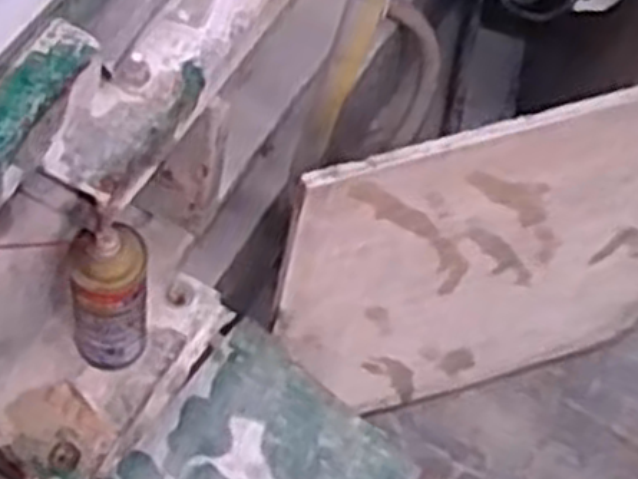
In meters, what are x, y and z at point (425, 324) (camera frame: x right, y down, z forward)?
(0.108, 0.088, 1.165)

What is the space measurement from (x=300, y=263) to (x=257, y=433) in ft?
0.54

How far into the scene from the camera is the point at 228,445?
963 millimetres

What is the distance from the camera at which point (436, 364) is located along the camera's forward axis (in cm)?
128.6

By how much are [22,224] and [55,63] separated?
6.14 inches

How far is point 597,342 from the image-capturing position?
1.42 m

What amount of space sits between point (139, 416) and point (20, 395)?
0.360 feet

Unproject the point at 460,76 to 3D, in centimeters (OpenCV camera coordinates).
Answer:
(19.5, -23.0, 151.8)

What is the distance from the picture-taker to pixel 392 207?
917mm

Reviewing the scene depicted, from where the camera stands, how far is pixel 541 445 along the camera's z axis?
137.4cm

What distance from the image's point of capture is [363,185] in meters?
0.87

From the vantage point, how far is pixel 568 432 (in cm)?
138.8

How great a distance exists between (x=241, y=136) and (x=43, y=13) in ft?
1.27

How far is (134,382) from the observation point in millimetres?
941

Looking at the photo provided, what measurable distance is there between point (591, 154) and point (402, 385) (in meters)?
0.42

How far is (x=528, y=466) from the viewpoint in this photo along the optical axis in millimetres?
1362

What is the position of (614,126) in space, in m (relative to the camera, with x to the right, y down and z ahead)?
(0.250, -0.099, 0.956)
